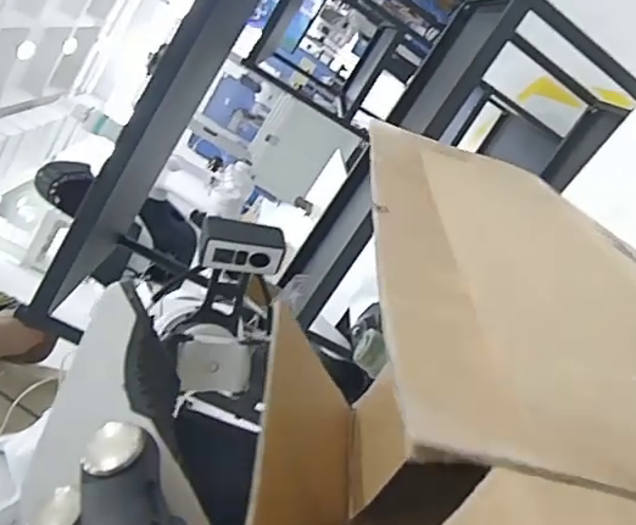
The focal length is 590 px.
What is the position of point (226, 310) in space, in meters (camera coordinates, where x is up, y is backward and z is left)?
(-0.044, -0.538, 0.078)

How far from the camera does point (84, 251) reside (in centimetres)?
88.0

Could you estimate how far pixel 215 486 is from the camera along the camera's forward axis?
1003 mm

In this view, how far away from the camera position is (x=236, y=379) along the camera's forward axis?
0.492 metres

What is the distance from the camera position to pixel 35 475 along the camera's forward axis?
93 mm

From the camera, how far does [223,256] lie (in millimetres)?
501

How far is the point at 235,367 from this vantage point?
0.490m

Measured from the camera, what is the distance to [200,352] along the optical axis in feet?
1.586

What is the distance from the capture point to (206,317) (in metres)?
0.519

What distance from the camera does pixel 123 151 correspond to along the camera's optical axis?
806mm
